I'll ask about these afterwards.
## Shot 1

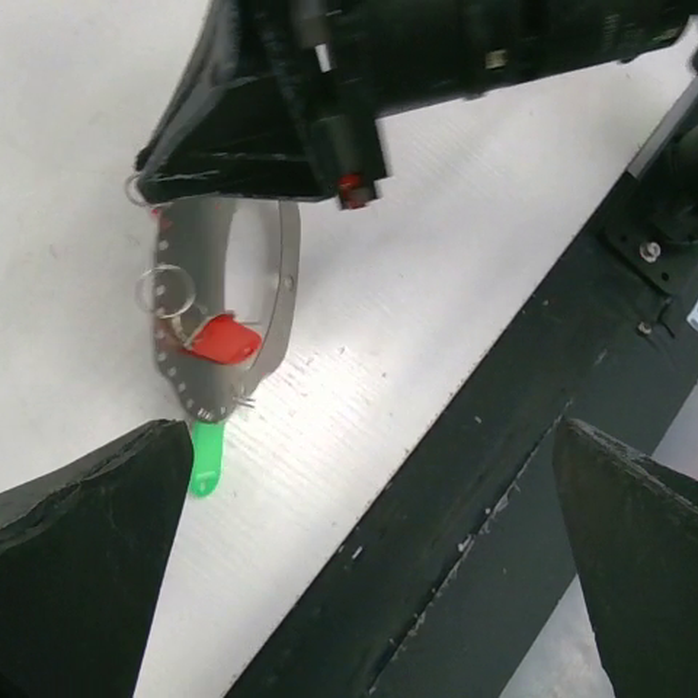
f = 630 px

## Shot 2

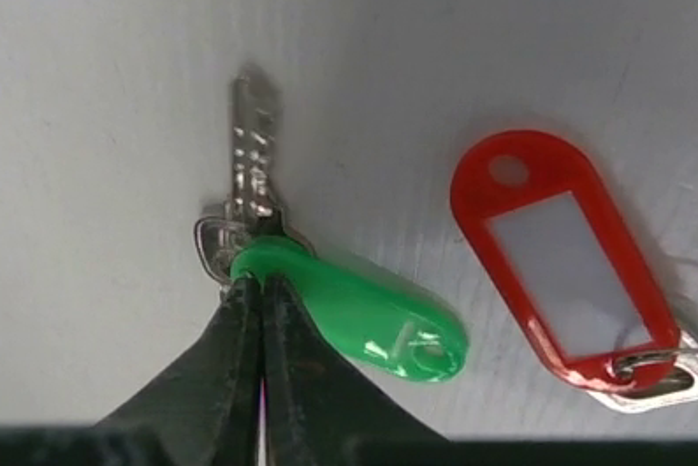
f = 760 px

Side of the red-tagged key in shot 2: right.
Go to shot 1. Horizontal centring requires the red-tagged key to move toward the right.
